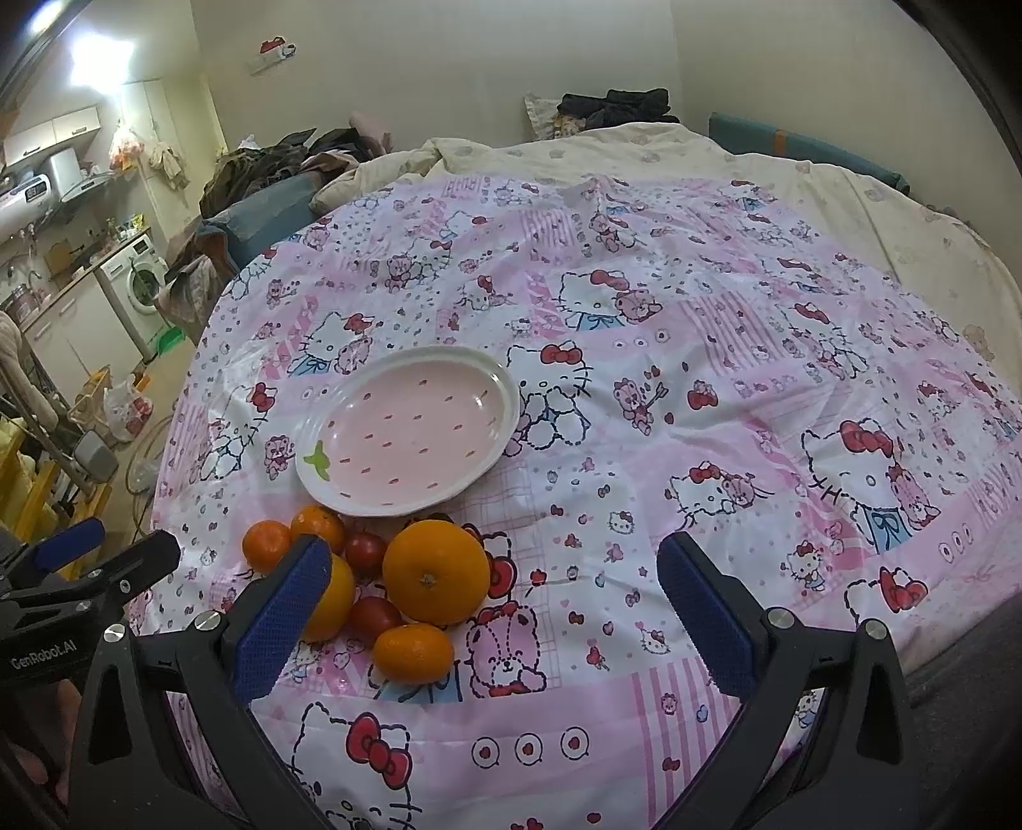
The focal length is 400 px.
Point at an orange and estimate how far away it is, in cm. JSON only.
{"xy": [434, 563], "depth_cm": 20.4}
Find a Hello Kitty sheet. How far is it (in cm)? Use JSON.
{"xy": [711, 370], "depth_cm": 31.8}
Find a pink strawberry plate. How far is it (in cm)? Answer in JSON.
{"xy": [420, 422], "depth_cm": 35.1}
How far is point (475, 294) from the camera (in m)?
0.458
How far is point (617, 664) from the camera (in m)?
0.172
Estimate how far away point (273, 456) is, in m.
0.326
